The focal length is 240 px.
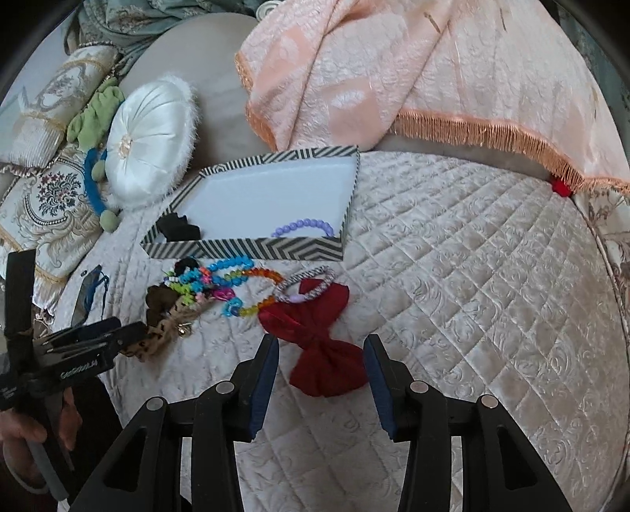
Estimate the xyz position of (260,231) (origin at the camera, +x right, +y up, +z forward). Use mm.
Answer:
(-74, 64, 312)

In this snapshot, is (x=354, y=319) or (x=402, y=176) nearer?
(x=354, y=319)

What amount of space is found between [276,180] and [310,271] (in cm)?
22.7

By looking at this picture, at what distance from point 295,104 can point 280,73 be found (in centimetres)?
7.6

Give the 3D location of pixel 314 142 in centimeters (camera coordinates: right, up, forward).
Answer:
(-0.5, 27.8, 43.7)

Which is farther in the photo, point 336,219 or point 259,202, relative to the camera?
point 259,202

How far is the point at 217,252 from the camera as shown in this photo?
283 mm

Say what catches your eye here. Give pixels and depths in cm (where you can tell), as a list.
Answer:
- purple bead bracelet (303,227)
- striped tray (252,249): 26.6 cm

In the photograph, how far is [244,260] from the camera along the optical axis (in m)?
0.276

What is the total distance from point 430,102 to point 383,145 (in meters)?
0.132

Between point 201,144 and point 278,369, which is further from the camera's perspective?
point 201,144

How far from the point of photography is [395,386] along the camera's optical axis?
7.7cm

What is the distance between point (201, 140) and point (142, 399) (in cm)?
62.5

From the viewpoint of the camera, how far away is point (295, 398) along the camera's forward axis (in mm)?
173

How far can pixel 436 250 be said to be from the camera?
0.241m

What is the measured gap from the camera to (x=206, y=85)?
0.412 m

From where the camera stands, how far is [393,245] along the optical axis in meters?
0.257

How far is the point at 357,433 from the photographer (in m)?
0.147
